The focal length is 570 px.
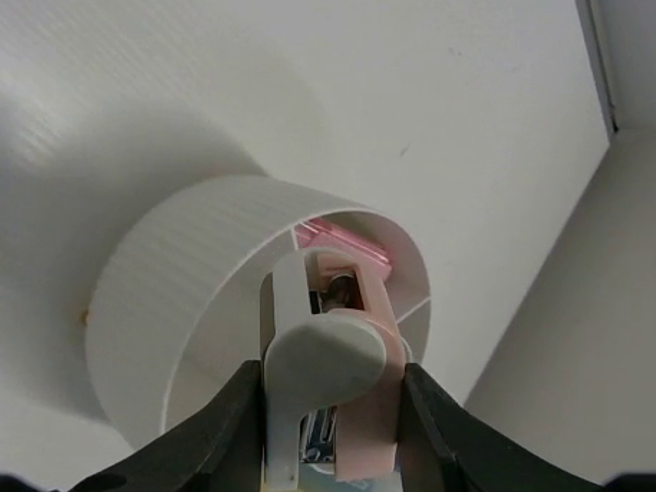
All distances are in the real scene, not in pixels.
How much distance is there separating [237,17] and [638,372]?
0.498 meters

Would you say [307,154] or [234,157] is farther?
[307,154]

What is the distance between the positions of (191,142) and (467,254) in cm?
27.4

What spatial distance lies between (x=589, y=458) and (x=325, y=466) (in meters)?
0.476

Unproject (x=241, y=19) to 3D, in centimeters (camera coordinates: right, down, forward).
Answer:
(-4.0, -10.6, 27.2)

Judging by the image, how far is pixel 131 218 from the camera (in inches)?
10.30

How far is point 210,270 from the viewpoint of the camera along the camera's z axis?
194 mm

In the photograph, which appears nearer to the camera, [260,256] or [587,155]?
[260,256]

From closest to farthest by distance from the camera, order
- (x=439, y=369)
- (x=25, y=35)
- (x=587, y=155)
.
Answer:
(x=25, y=35), (x=439, y=369), (x=587, y=155)

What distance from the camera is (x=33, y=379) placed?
0.250 metres

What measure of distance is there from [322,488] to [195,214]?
0.418ft

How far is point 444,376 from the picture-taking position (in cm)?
50.6

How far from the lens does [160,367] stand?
0.634 ft

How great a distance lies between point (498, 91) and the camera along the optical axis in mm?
433

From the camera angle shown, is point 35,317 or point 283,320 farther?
point 35,317

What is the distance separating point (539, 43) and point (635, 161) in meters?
0.282

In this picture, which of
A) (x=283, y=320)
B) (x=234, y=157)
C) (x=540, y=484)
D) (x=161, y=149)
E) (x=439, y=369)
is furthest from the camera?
(x=439, y=369)

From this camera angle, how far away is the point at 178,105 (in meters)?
0.263

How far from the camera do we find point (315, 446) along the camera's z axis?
140mm

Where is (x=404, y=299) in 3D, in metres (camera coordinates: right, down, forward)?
(0.037, 0.026, 0.273)

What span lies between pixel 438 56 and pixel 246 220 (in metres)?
0.224

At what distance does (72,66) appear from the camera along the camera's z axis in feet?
0.747

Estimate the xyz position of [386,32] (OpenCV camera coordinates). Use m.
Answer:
(0.034, -0.125, 0.337)
